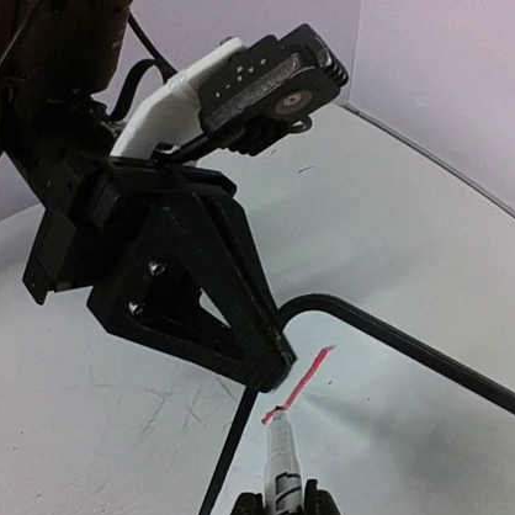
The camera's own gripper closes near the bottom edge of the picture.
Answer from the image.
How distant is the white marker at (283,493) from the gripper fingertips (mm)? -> 7mm
